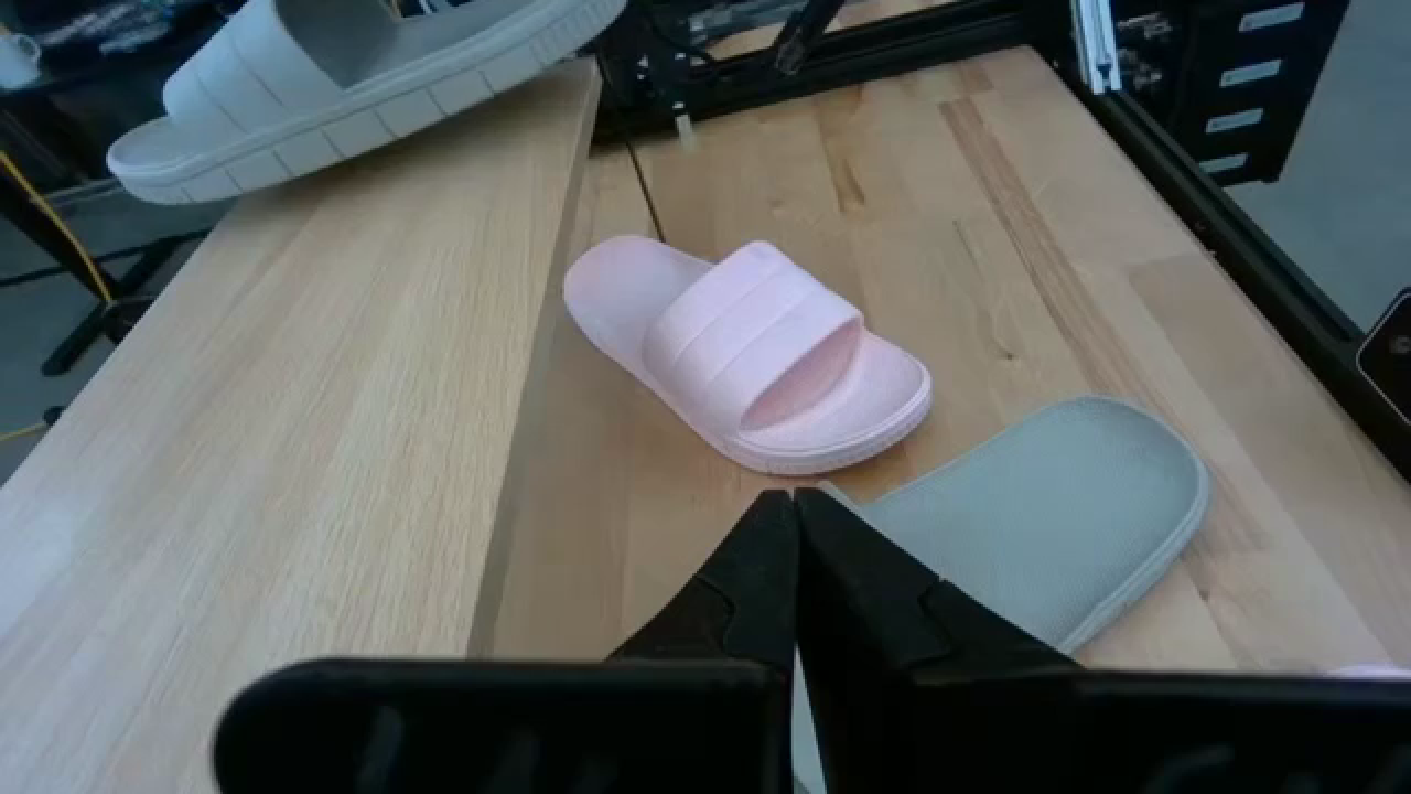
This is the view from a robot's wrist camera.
To line the pink slide at (796, 389) up horizontally with the grey-green slide at (1054, 517) in the image, which way should it slide, right or left? Return JSON.
Answer:
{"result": "right"}
If the photo were rotated 90 degrees clockwise, would the pink slide at (796, 389) appear above or below the grey-green slide at (1054, 517)? Return JSON.
Answer:
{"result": "above"}
